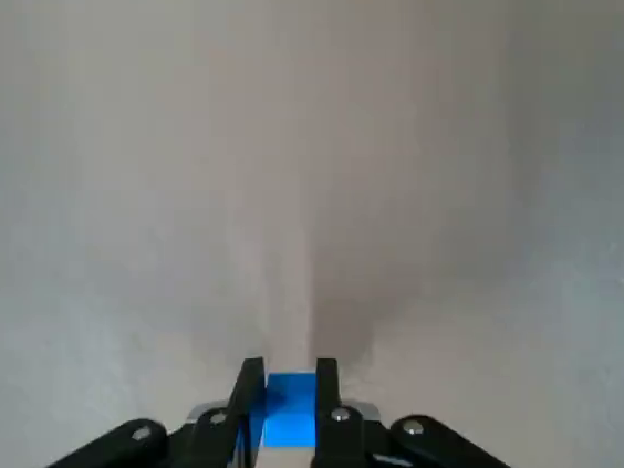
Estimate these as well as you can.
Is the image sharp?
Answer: No, it looks rather soft and slightly blurry.
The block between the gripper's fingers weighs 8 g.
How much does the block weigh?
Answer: The block weighs 8 g.
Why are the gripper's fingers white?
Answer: They aren't white; the gripper's fingers are black.
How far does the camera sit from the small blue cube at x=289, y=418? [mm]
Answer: 141 mm
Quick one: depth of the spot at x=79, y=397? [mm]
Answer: 203 mm
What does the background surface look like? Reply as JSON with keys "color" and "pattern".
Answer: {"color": "pale grey", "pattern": "plain"}
